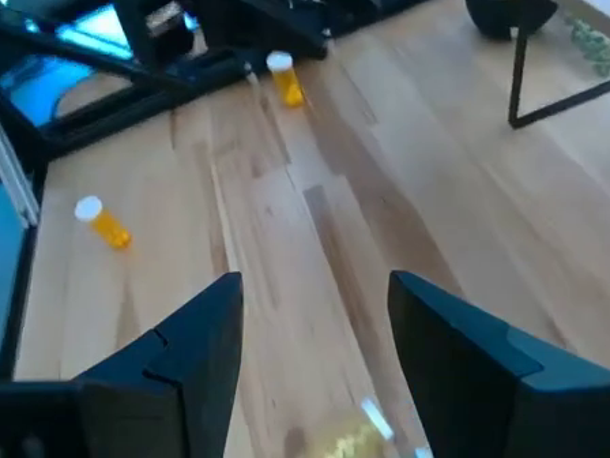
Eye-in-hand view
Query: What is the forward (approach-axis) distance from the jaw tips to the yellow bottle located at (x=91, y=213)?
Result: 12.0 inches
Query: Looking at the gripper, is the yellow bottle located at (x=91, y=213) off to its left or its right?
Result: left
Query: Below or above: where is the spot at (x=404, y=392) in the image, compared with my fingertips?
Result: below
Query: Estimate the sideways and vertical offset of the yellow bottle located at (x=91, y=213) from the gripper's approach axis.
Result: left 7.7 inches and down 3.7 inches
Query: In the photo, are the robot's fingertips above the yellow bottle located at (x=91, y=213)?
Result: no
